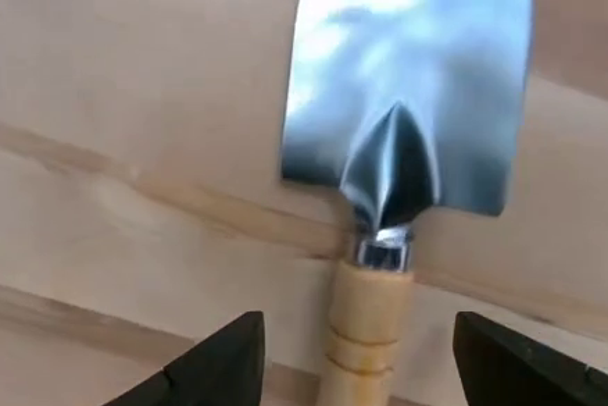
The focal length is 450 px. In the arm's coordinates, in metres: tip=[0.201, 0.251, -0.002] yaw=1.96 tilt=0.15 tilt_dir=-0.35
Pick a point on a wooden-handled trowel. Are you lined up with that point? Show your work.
Wooden-handled trowel: pixel (407, 81)
Spot straight below the gripper: (368, 318)
Gap right in the image: about 0.006 m
Gap up in the image: about 0.055 m
Image right, in the arm's axes = (cos(yaw), sin(yaw)) = (cos(1.96), sin(1.96)) = (-0.379, 0.925)
Image up, in the arm's axes = (-sin(yaw), cos(yaw)) = (-0.925, -0.379)
Move = gap right * image right + gap up * image up = 0.006 * (-0.379, 0.925) + 0.055 * (-0.925, -0.379) = (-0.053, -0.015) m
New position = tip + move = (0.201, 0.251) + (-0.053, -0.015) = (0.148, 0.236) m
Distance to move = sqrt((-0.053)^2 + (-0.015)^2) = 0.055 m
Lined up (within 0.02 m)? 0.055 >= 0.02, so no
